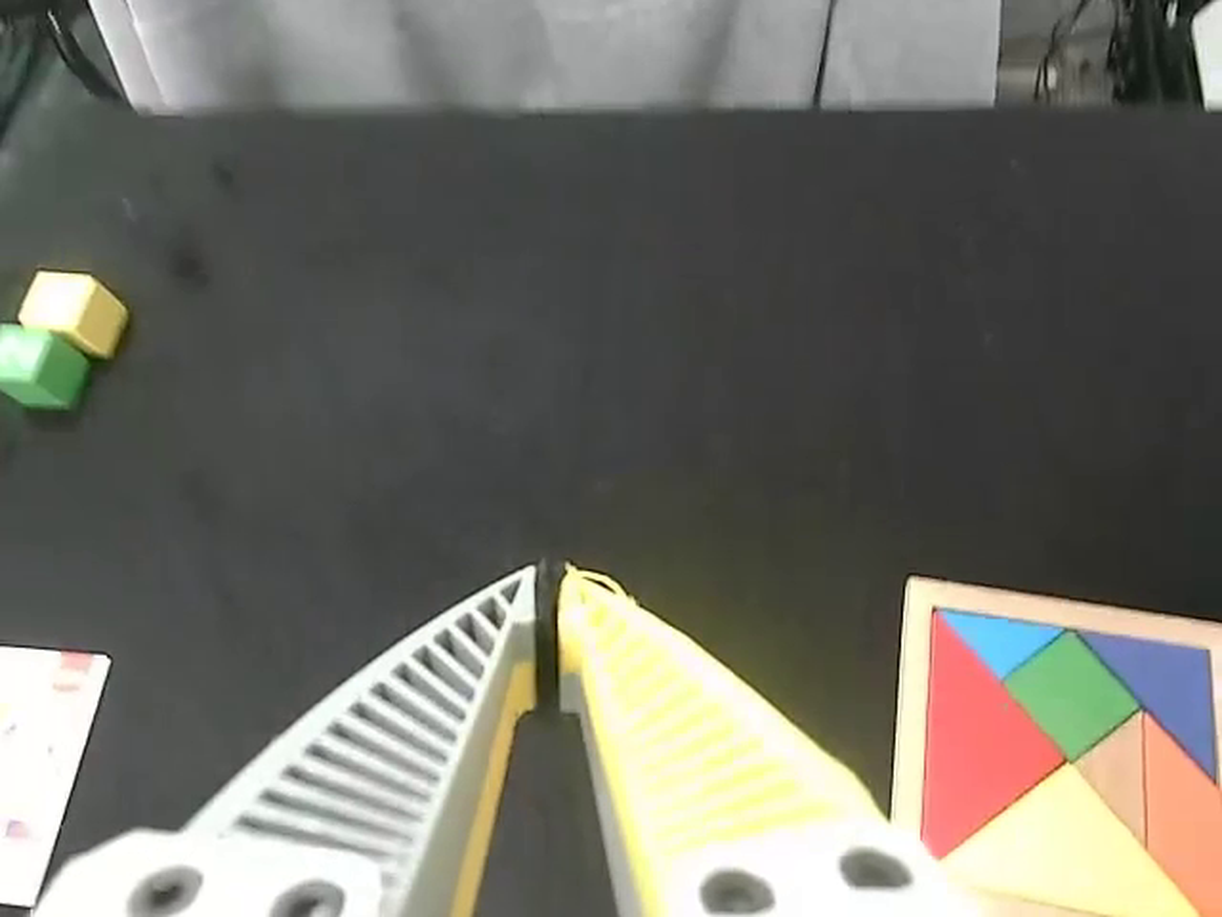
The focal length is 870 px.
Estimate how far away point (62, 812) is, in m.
0.372
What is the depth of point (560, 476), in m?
0.403
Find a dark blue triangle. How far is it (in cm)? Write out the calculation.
Position in the image: (1169, 679)
Edges: (1146, 708), (1206, 650)
Span in pixels = sqrt((1206 - 1146)^2 + (708 - 650)^2) = 83 px
Real span: about 3.4 cm
Distance = focal length * real span / span in pixels = 870 * 3.4 / 83 = 35.6 cm
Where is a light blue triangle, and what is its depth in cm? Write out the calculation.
Position in the image: (1003, 640)
Edges: (991, 672), (1000, 617)
Span in pixels = sqrt((1000 - 991)^2 + (672 - 617)^2) = 56 px
Real span: about 2.2 cm
Distance = focal length * real span / span in pixels = 870 * 2.2 / 56 = 34.2 cm
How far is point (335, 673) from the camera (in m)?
0.382
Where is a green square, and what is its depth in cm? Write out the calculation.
Position in the image: (1062, 686)
Edges: (1037, 722), (1105, 666)
Span in pixels = sqrt((1105 - 1037)^2 + (722 - 666)^2) = 88 px
Real span: about 3.5 cm
Distance = focal length * real span / span in pixels = 870 * 3.5 / 88 = 34.6 cm
